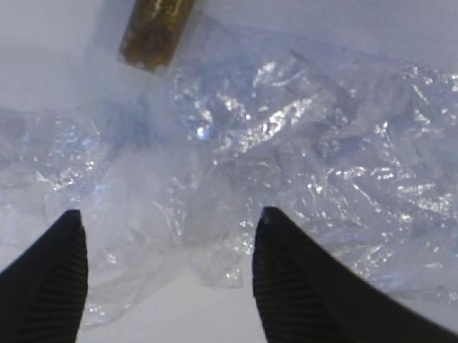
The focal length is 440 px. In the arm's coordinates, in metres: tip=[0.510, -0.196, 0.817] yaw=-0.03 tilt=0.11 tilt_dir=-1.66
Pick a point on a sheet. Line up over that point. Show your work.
Sheet: pixel (242, 155)
Going straight down, the gripper lands at: (167, 169)
Error right in the image ≈ 0.024 m
Error up in the image ≈ 0.005 m
Image right, in the arm's axes = (cos(yaw), sin(yaw)) = (cos(-0.03), sin(-0.03)) = (1.000, -0.030)
Image up, in the arm's axes = (-sin(yaw), cos(yaw)) = (0.030, 1.000)
Move = error right × image right + error up × image up = 0.024 × (1.000, -0.030) + 0.005 × (0.030, 1.000) = (0.024, 0.004) m
New position = tip + move = (0.510, -0.196) + (0.024, 0.004) = (0.534, -0.192) m
Distance to move = √(0.024² + 0.004²) = 0.024 m
Already lined up (within 0.02 m)? 0.024 ≥ 0.02, so no
